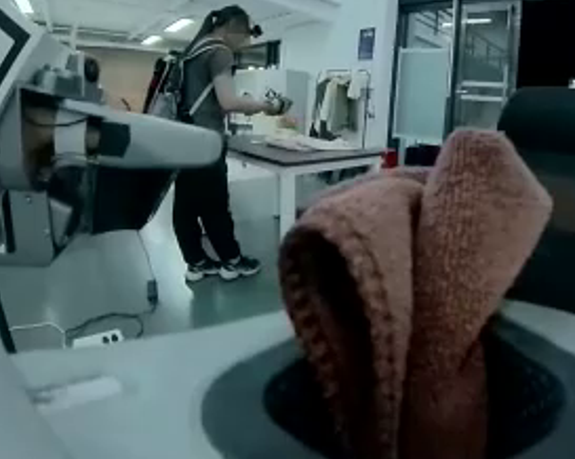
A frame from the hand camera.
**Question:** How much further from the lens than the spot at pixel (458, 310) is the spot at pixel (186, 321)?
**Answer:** The spot at pixel (186, 321) is 1.64 m farther back.

